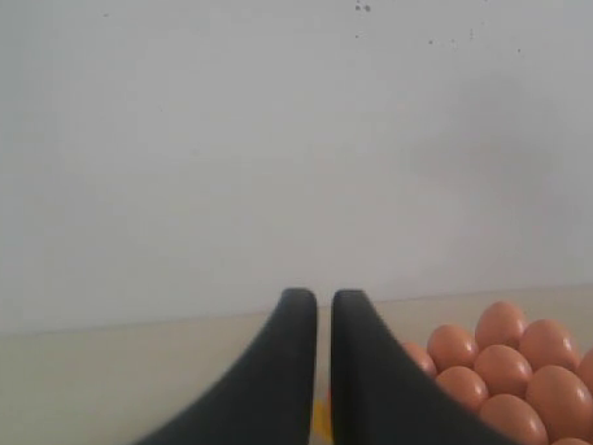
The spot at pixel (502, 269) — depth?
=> 706 mm
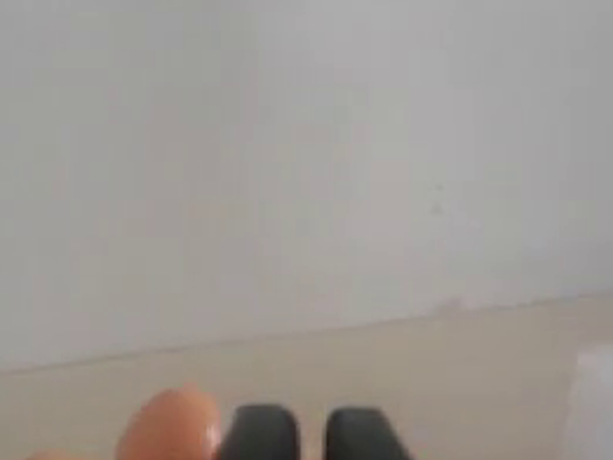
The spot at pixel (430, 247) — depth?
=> 655 mm
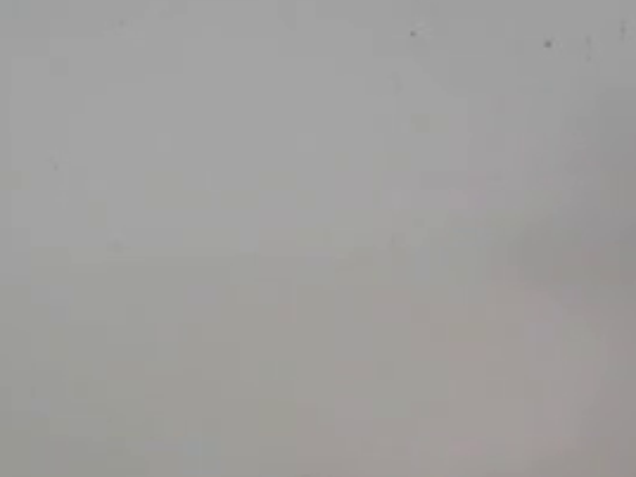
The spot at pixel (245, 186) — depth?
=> 657 mm
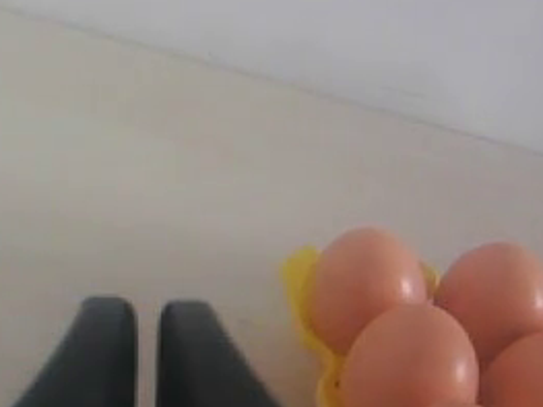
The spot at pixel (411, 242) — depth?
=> 520 mm
